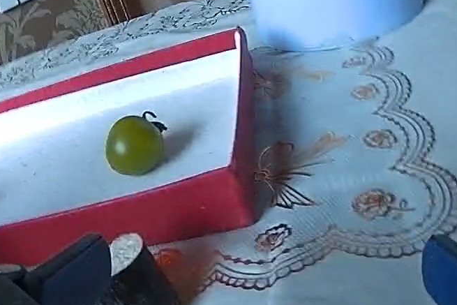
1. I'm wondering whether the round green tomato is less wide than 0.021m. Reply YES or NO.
NO
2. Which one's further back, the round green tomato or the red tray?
The red tray is further.
